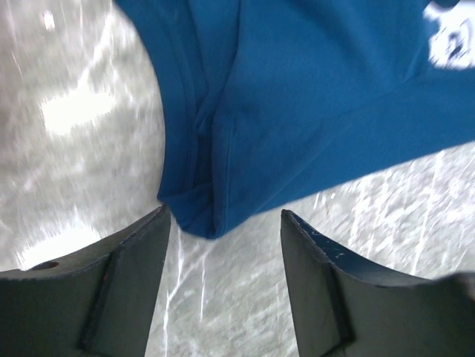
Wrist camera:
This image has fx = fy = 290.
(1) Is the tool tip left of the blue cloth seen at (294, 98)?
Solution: Yep.
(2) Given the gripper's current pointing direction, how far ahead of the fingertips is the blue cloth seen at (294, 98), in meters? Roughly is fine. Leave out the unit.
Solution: 0.11
